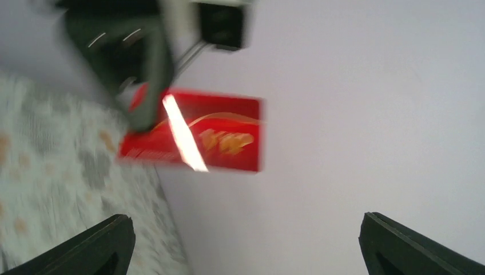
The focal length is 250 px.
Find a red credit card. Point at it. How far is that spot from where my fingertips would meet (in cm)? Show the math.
Where the fingertips would meet: pixel (248, 227), depth ~ 9.5 cm
Red credit card: pixel (204, 136), depth ~ 14.9 cm
Ahead = object depth - fingertip depth = 14.9 - 9.5 = 5.4 cm
Right of the fingertips ~ -2.6 cm
Down from the fingertips ~ -3.6 cm
Distance = sqrt(ahead**2 + right**2 + down**2) = sqrt(5.4**2 + (-2.6)**2 + (-3.6)**2) = 7.0 cm
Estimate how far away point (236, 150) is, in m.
0.15
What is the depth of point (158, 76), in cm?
15.3
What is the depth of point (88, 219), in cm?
50.5
